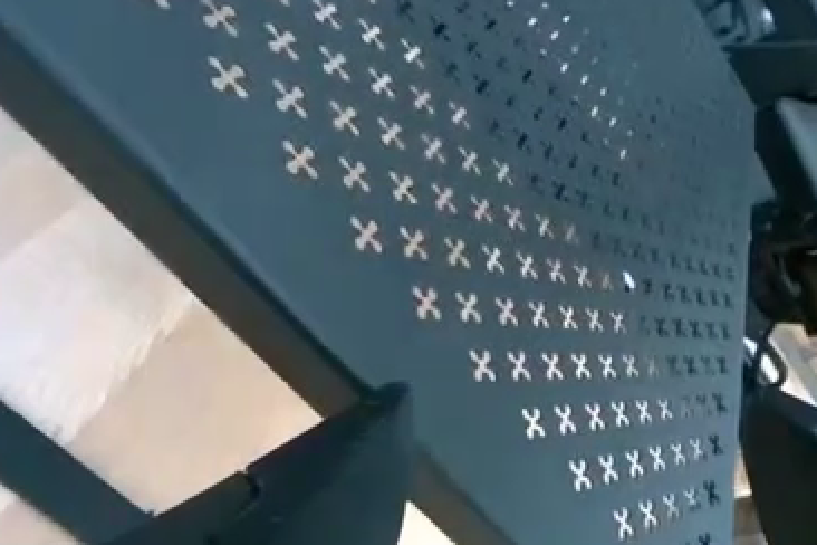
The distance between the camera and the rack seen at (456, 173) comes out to 14.3cm.
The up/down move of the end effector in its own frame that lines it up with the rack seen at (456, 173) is 2.9cm up.
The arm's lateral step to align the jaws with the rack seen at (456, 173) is 2.1cm to the left.
